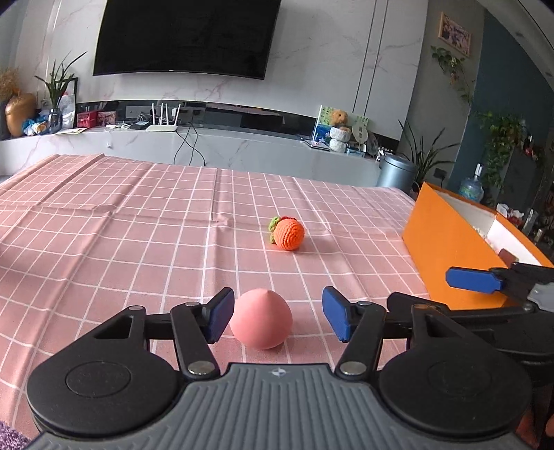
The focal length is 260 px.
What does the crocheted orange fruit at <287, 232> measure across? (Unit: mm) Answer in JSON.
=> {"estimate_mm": 49}
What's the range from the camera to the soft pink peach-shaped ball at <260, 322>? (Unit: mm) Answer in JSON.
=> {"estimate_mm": 191}
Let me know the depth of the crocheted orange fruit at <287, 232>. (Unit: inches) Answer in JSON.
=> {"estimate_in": 13.3}
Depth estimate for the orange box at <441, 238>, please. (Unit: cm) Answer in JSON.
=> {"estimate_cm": 31.8}
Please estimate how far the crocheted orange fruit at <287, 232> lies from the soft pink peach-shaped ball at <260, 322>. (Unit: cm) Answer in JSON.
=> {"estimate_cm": 16.5}
